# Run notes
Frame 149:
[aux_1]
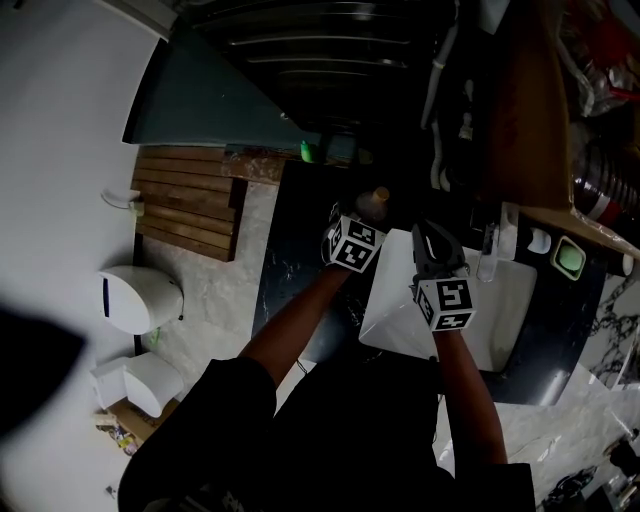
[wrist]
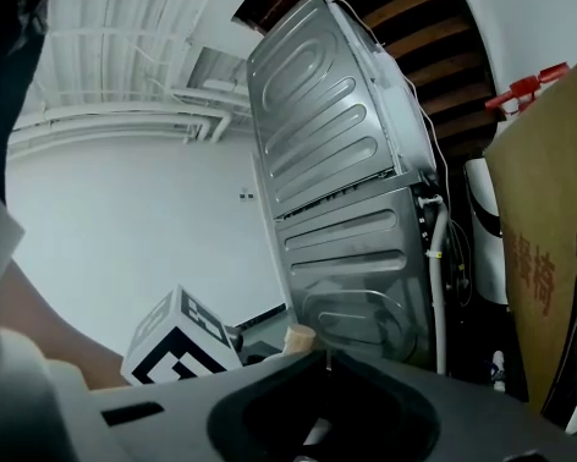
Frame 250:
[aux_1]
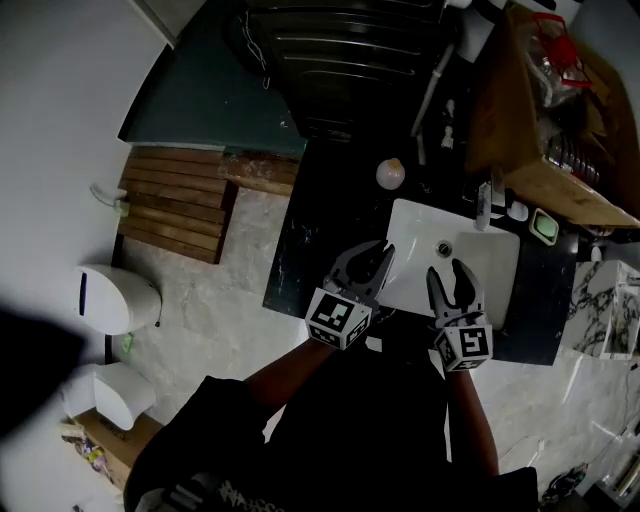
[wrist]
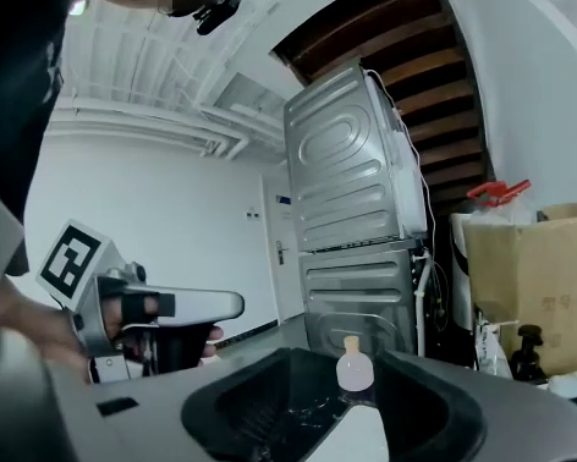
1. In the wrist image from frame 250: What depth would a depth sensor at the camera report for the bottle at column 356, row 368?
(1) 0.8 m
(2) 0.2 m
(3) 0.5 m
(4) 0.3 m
4
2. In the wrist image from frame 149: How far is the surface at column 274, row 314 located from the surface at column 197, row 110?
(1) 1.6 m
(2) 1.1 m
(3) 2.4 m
3
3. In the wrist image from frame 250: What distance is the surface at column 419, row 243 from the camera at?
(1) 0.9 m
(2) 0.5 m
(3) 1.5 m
2
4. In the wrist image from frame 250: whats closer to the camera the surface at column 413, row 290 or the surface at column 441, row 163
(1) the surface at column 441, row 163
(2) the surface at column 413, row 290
2
